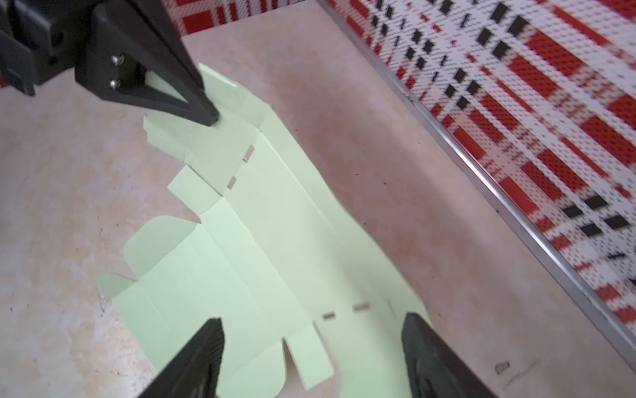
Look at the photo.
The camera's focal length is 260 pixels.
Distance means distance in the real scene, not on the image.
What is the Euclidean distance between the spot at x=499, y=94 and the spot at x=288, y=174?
39.9 cm

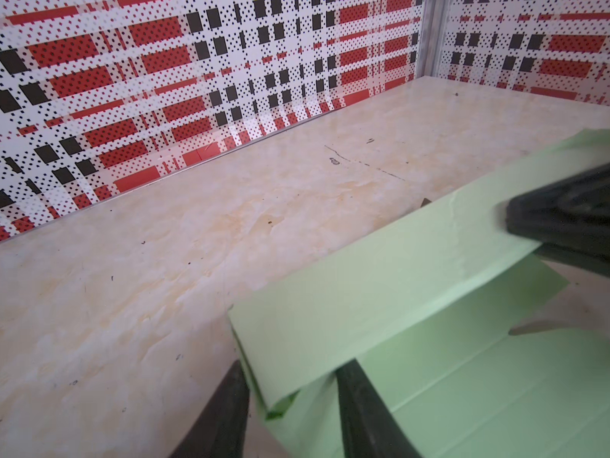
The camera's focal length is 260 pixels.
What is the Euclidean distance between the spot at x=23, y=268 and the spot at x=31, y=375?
15.3 cm

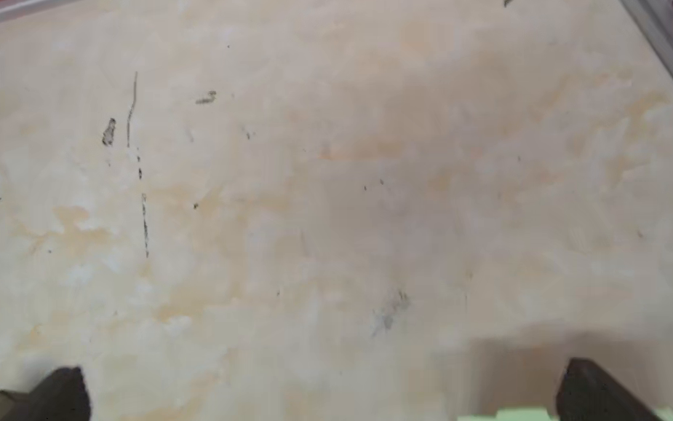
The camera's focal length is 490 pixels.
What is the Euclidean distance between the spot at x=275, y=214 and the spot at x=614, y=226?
19.2 cm

